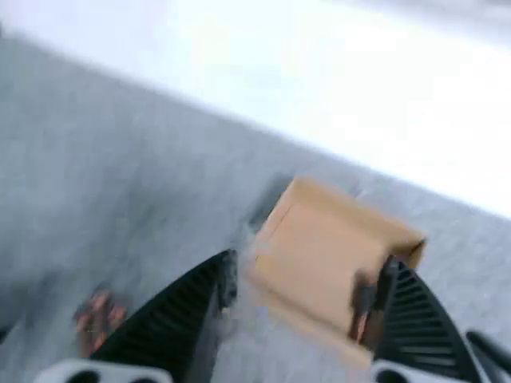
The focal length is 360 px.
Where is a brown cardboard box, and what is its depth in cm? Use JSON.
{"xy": [318, 238], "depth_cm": 42.6}
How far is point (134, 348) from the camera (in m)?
0.080
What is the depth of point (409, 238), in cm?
40.3
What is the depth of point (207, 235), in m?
0.423
